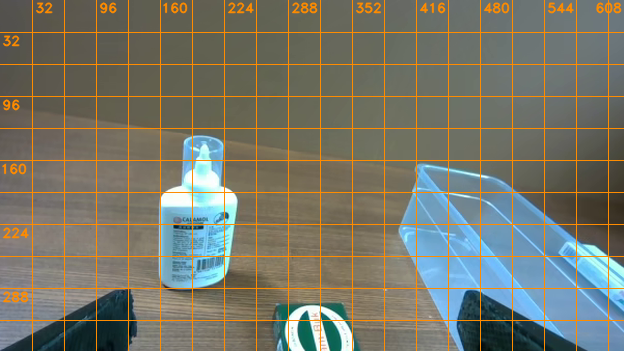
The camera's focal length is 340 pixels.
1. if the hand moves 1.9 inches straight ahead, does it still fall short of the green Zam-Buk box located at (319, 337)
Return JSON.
{"result": true}
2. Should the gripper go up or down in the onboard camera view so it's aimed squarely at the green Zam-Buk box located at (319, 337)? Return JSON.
{"result": "down"}
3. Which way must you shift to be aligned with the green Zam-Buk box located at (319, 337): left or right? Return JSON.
{"result": "right"}
